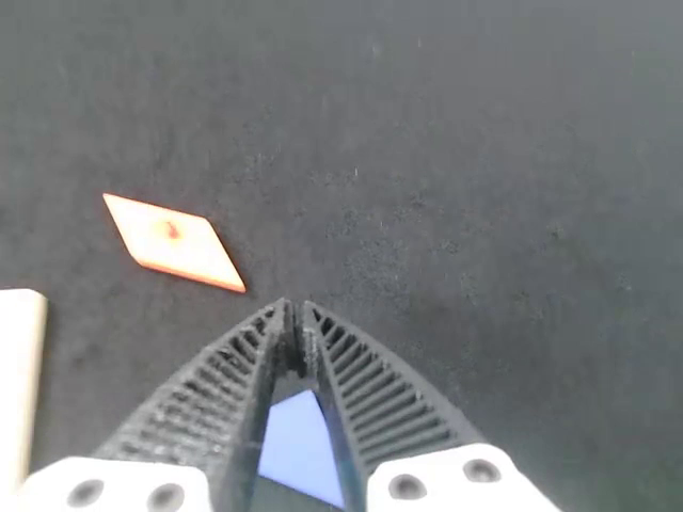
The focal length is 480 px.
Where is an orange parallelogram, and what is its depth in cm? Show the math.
Position in the image: (171, 243)
Edge pixels: (166, 272), (182, 213)
Size in the image = √((182 − 166)² + (272 − 213)²) = 61 px
Actual size ≈ 2.7 cm
Distance from the camera = focal length × actual size / size in the image = 480 × 2.7 / 61 = 21.2 cm
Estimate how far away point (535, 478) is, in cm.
18.2
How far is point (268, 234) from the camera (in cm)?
22.3
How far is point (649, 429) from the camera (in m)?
0.192
